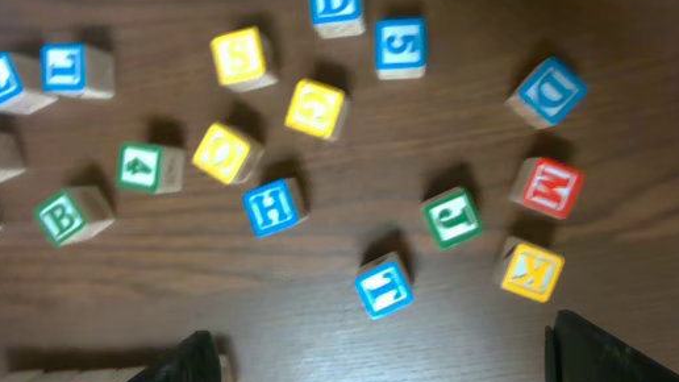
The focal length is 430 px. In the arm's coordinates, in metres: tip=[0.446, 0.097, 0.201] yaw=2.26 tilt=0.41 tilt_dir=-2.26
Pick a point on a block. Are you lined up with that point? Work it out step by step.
Block: at (550, 92)
Spot straight below the gripper: (398, 242)
Offset right in the picture ≈ 0.092 m
Offset up in the picture ≈ 0.097 m
Picture right, in the arm's axes = (cos(yaw), sin(yaw)) = (cos(2.26), sin(2.26)) = (-0.636, 0.772)
Picture up, in the arm's axes = (-sin(yaw), cos(yaw)) = (-0.772, -0.636)
Move = offset right × picture right + offset up × picture up = 0.092 × (-0.636, 0.772) + 0.097 × (-0.772, -0.636) = (-0.133, 0.009) m
Goal = tip + move = (0.446, 0.097) + (-0.133, 0.009) = (0.313, 0.106) m
Distance to move = √((-0.133)² + 0.009²) = 0.133 m
Lined up (within 0.02 m)? 0.133 ≥ 0.02, so no
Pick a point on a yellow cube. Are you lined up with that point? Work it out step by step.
Yellow cube: at (316, 116)
Spot straight below the gripper: (398, 242)
Offset right in the picture ≈ -0.052 m
Offset up in the picture ≈ 0.083 m
Picture right, in the arm's axes = (cos(yaw), sin(yaw)) = (cos(2.26), sin(2.26)) = (-0.636, 0.772)
Picture up, in the arm's axes = (-sin(yaw), cos(yaw)) = (-0.772, -0.636)
Move = offset right × picture right + offset up × picture up = -0.052 × (-0.636, 0.772) + 0.083 × (-0.772, -0.636) = (-0.031, -0.093) m
Goal = tip + move = (0.446, 0.097) + (-0.031, -0.093) = (0.415, 0.004) m
Distance to move = √((-0.031)² + (-0.093)²) = 0.098 m
Lined up (within 0.02 m)? 0.098 ≥ 0.02, so no
